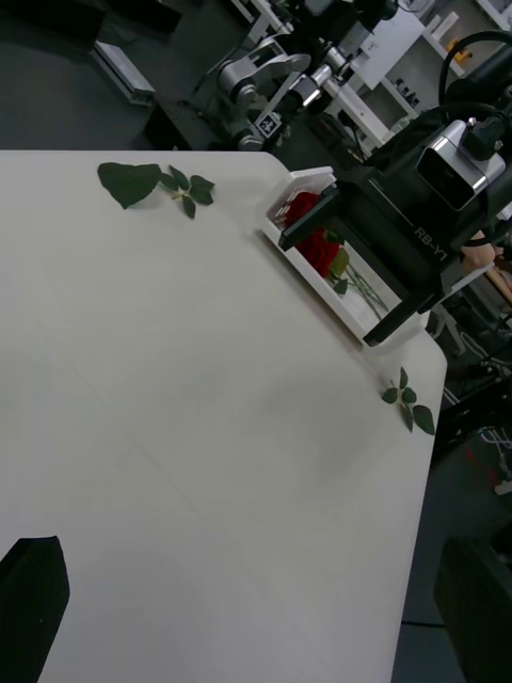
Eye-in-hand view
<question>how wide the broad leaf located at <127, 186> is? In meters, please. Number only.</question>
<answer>0.071</answer>
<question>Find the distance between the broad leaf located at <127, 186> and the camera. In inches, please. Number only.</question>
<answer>23.3</answer>
